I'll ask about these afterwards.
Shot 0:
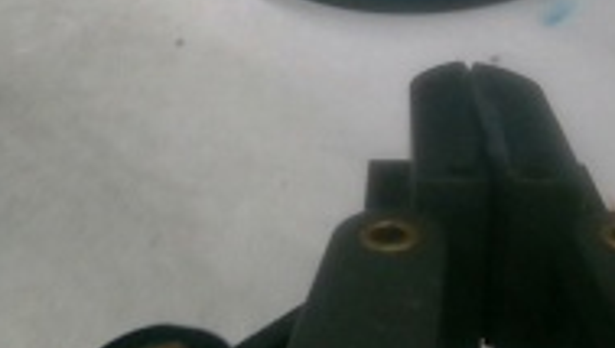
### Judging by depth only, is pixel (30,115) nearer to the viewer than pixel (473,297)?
No.

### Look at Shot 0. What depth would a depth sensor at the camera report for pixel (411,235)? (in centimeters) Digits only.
7

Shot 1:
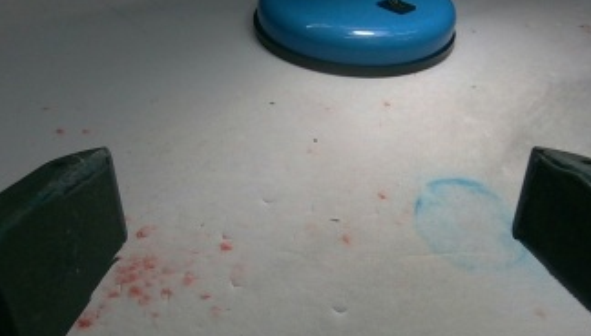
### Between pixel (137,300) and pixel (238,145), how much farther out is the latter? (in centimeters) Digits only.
6

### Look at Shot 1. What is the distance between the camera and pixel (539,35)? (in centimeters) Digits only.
30

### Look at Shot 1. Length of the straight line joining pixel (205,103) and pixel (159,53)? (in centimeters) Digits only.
7

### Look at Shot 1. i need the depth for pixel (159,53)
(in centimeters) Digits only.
26

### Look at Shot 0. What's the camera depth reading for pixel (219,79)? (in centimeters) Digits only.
19

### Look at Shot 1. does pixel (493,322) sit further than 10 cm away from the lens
Yes.

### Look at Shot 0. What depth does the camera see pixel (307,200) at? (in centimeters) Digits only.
16

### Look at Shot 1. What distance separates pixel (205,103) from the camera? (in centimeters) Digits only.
22

